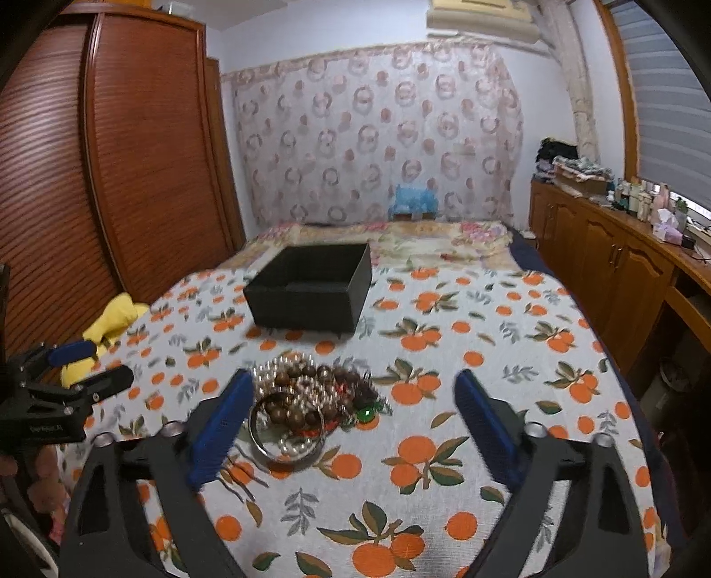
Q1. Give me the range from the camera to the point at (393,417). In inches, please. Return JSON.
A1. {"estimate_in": 8.0}

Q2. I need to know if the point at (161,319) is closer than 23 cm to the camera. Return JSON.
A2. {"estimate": false}

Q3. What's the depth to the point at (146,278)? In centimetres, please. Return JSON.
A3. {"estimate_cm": 84.0}

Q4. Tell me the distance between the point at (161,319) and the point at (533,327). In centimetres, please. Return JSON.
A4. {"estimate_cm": 53.6}

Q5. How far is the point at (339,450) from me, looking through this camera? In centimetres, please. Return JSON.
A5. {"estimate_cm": 18.4}

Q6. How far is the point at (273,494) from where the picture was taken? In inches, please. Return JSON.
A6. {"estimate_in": 6.0}

